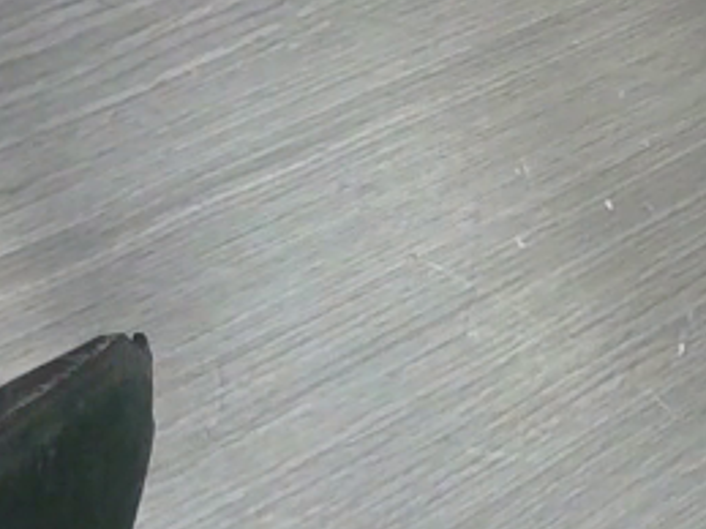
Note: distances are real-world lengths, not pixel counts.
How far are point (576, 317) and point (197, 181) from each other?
5.05 inches

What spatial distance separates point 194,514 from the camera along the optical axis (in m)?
0.340

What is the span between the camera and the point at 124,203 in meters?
0.330

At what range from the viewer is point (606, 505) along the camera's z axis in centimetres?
38.4

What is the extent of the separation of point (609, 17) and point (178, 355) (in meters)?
0.173

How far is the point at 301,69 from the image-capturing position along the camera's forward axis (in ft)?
1.131

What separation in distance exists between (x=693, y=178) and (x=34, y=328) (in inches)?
8.44

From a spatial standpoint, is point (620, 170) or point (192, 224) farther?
point (620, 170)

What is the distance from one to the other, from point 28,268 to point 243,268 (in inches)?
2.25

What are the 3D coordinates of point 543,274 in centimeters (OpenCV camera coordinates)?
(6.2, 0.3, 37.3)

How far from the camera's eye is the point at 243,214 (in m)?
0.341

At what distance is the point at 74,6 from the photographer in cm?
32.4

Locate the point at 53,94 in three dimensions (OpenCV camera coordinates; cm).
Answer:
(-7.8, -4.5, 32.4)

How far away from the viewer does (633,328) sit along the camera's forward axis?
384 mm

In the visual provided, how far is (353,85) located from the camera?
0.350m

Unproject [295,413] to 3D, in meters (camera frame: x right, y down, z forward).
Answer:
(-0.015, 0.043, 0.348)

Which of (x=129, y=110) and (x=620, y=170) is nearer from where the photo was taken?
(x=129, y=110)

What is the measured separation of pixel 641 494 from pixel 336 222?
140mm

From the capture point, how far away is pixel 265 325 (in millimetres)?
344

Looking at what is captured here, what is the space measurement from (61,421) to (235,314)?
0.709 feet
